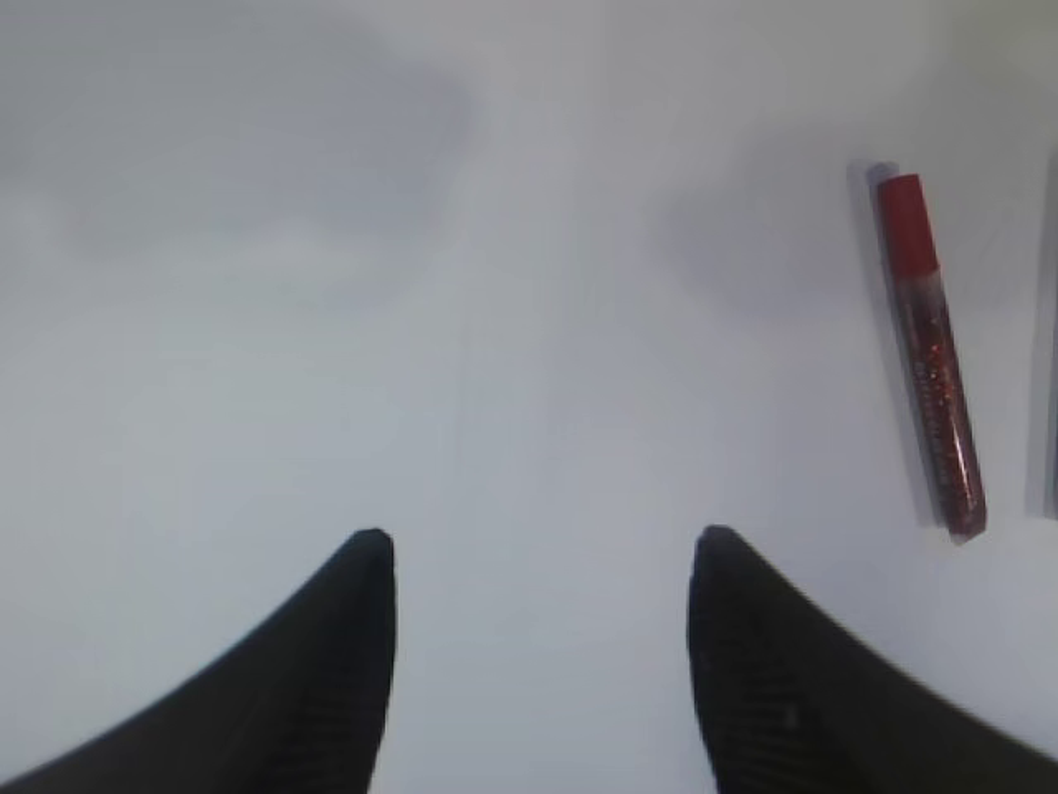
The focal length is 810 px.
depth to the red tube: 269 mm.
the red tube long side: 127 mm.
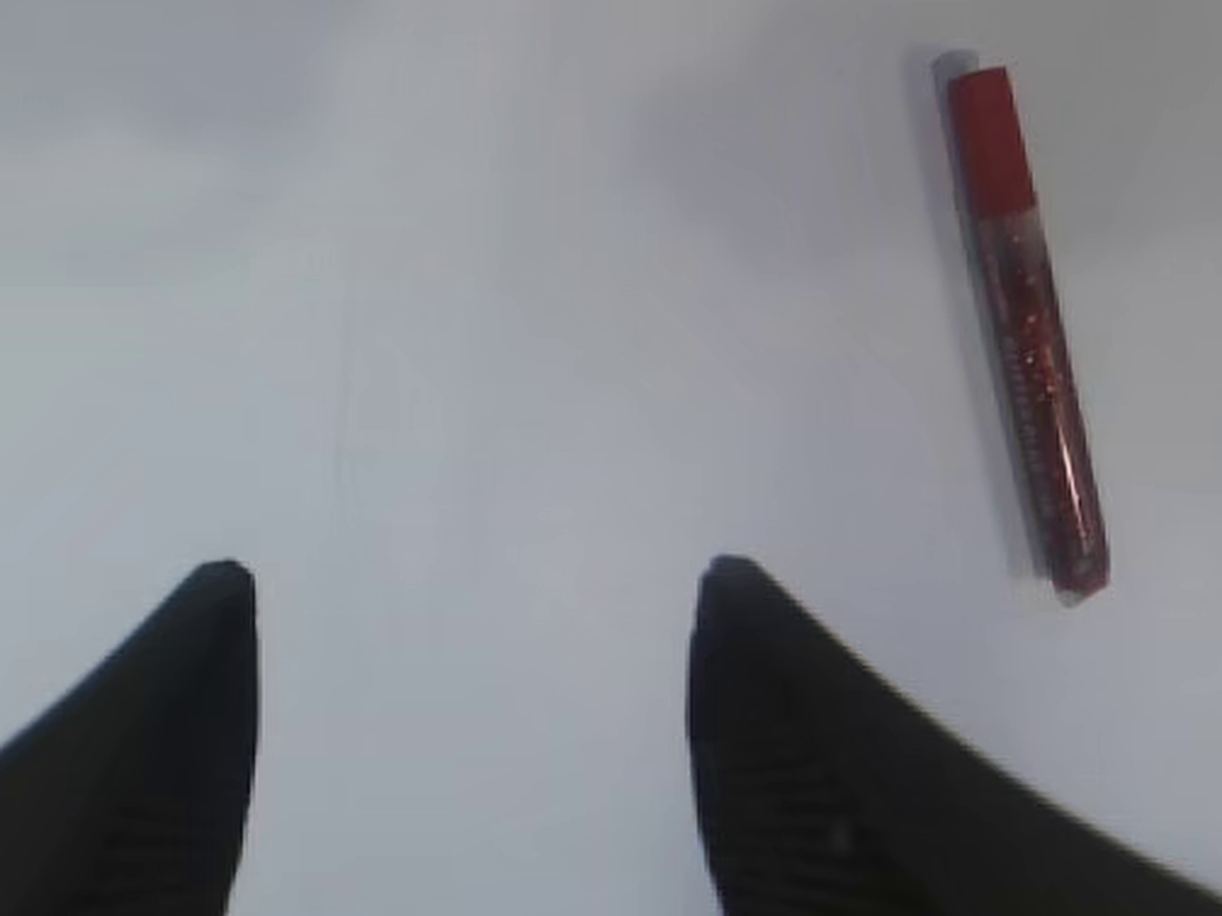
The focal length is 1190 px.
depth to the red glitter glue tube: 268 mm.
the red glitter glue tube long side: 126 mm.
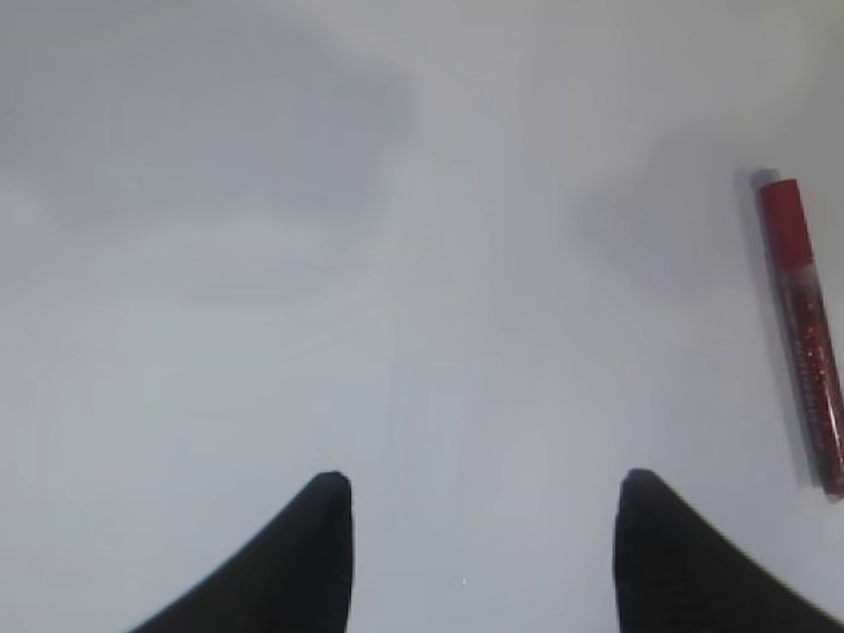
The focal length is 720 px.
depth to the red glitter glue tube: 270 mm.
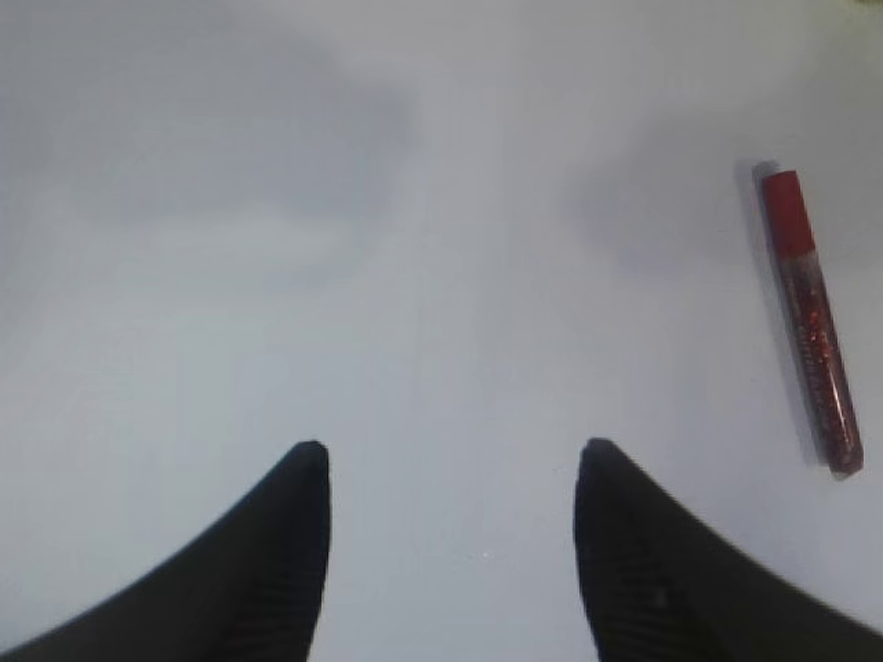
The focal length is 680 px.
depth to the red glitter glue tube: 269 mm.
